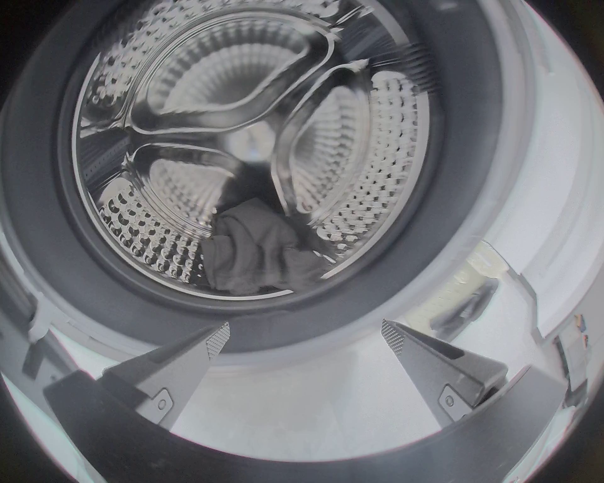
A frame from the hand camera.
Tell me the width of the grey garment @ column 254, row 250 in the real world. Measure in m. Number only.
0.123
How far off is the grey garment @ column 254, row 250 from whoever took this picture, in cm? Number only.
20.1
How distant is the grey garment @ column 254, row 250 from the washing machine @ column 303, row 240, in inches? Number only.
2.7
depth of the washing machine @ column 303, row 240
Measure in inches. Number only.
9.0
